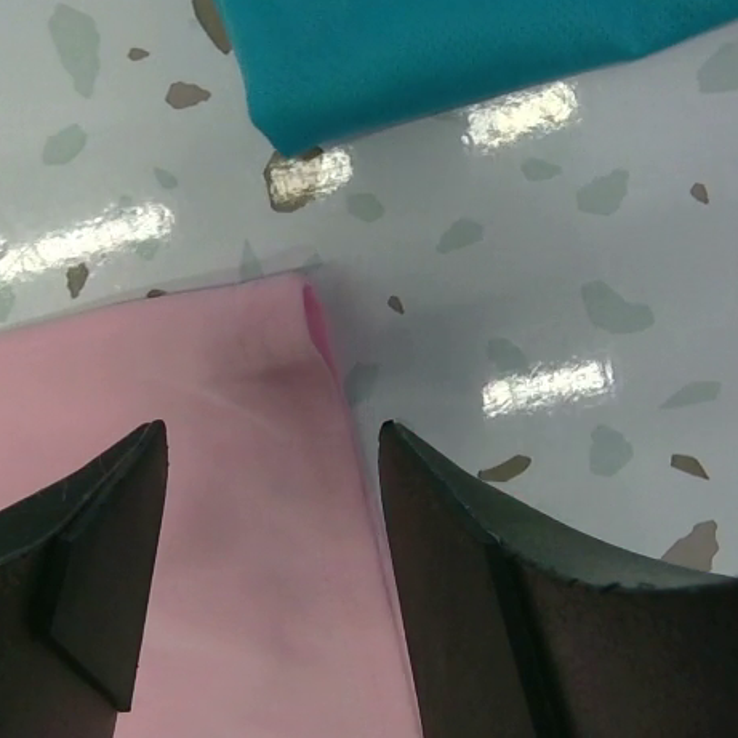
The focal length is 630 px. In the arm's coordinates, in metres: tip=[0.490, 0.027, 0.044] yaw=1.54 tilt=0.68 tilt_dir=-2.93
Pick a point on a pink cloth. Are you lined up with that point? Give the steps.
Pink cloth: pixel (272, 641)
Spot straight below the gripper: (290, 407)
Offset right in the picture: about -0.007 m
Offset up in the picture: about -0.079 m
Picture right, in the arm's axes = (cos(yaw), sin(yaw)) = (cos(1.54), sin(1.54)) = (0.031, 1.000)
Picture up, in the arm's axes = (-sin(yaw), cos(yaw)) = (-1.000, 0.031)
Move = offset right * picture right + offset up * picture up = -0.007 * (0.031, 1.000) + (-0.079) * (-1.000, 0.031) = (0.079, -0.009) m
New position = tip + move = (0.490, 0.027) + (0.079, -0.009) = (0.569, 0.018) m
Distance to move = sqrt(0.079^2 + (-0.009)^2) = 0.080 m
Lined up (within 0.02 m)? 0.080 >= 0.02, so no
